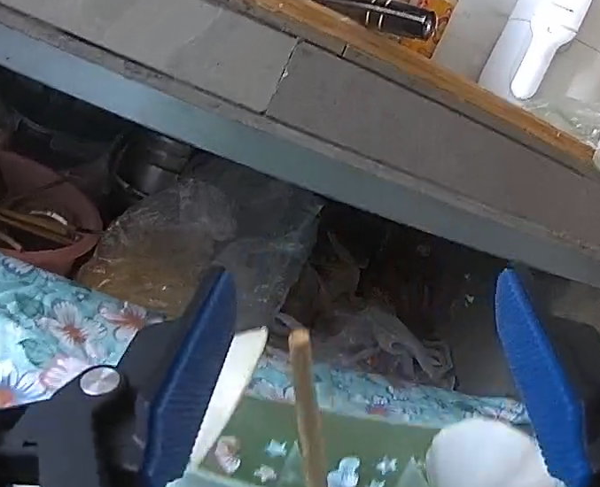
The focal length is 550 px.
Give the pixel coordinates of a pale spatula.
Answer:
(233, 384)

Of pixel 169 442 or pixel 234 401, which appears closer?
pixel 169 442

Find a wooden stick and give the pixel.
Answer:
(308, 421)

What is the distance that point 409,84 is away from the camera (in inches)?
14.42

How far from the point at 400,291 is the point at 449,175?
0.443 meters

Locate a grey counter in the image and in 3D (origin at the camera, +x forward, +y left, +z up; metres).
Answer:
[204,73], at (0.342, 0.065, 0.109)

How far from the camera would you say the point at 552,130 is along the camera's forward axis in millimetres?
451

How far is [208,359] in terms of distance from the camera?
0.101 m

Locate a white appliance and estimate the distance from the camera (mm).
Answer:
(580, 30), 659 mm

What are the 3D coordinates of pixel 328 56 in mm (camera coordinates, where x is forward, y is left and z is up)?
(350, -18, 125)

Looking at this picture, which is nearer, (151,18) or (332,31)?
(151,18)

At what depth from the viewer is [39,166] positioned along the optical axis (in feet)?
2.329

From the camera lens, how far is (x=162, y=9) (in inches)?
12.67

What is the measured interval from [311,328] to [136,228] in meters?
0.278

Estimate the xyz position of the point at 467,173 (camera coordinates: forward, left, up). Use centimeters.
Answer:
(40.1, -12.8, 5.2)

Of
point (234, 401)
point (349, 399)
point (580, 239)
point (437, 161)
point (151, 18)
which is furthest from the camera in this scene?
point (349, 399)

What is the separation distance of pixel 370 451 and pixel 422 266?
581 millimetres

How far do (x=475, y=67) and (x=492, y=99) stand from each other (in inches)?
23.05

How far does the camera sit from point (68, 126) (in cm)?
74.7

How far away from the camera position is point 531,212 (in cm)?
42.5

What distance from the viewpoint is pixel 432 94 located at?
0.371 m

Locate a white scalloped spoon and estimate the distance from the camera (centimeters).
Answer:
(489,475), 19.6 centimeters
